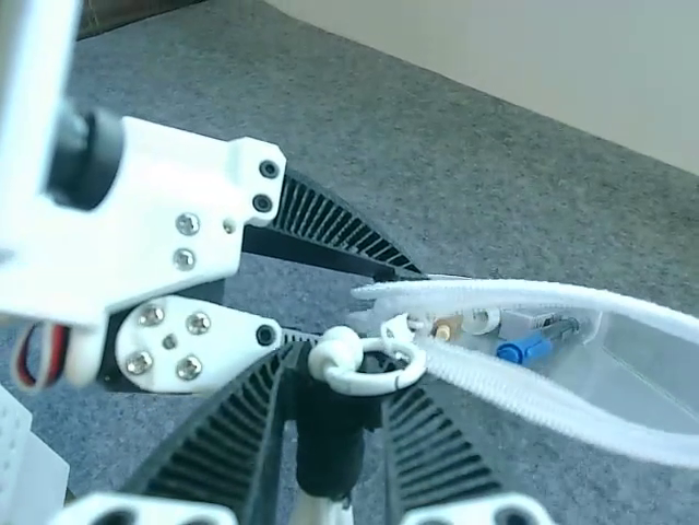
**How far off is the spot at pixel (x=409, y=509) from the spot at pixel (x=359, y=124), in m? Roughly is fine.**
0.45 m

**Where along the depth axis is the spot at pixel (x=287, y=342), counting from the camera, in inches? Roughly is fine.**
5 in

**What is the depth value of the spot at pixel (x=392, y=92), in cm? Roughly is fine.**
54 cm

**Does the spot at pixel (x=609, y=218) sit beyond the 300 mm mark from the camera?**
yes

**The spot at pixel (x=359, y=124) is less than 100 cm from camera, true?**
yes

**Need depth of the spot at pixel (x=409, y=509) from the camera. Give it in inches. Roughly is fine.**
3 in

